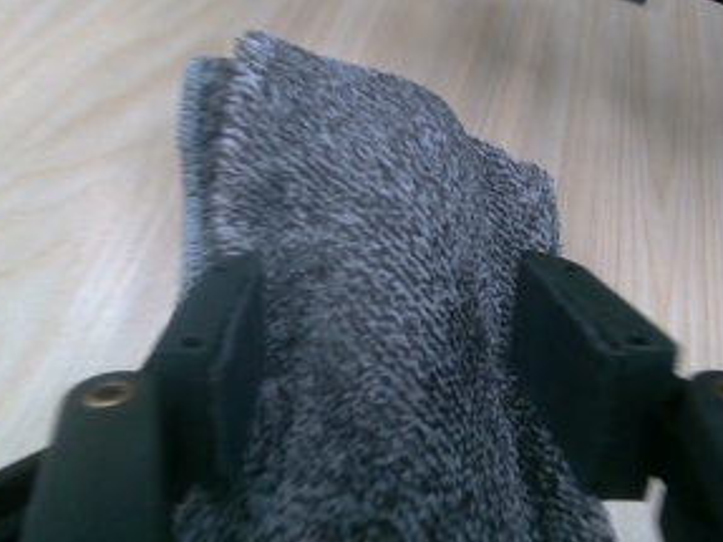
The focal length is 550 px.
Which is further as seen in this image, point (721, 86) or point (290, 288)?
point (721, 86)

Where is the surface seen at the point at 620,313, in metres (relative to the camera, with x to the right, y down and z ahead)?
(0.035, 0.006, 0.075)

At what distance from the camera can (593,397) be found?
0.232ft

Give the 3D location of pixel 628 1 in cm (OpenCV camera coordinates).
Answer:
(14.1, -14.2, 29.0)

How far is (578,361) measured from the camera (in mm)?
74

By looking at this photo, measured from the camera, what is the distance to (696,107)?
0.25 metres

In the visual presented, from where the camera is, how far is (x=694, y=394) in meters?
0.06

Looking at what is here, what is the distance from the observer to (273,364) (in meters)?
0.09

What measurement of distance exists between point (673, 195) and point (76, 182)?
8.16 inches

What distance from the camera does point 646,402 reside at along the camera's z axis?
69 millimetres

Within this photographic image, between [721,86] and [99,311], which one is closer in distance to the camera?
[99,311]

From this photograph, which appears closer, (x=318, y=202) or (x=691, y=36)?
(x=318, y=202)

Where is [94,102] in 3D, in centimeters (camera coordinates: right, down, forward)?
(-8.4, -5.3, 16.6)

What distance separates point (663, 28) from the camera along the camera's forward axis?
0.928 feet

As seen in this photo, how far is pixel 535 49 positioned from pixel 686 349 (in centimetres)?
14.3

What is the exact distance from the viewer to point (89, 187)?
0.488 feet

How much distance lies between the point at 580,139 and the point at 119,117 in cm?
16.8

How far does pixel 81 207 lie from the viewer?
0.14 meters

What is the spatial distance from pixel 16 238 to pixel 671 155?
0.769 ft

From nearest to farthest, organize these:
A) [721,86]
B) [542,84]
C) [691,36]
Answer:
[542,84], [721,86], [691,36]

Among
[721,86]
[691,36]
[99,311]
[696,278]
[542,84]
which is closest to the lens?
[99,311]

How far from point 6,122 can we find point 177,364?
132mm

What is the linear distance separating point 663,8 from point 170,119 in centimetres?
27.2
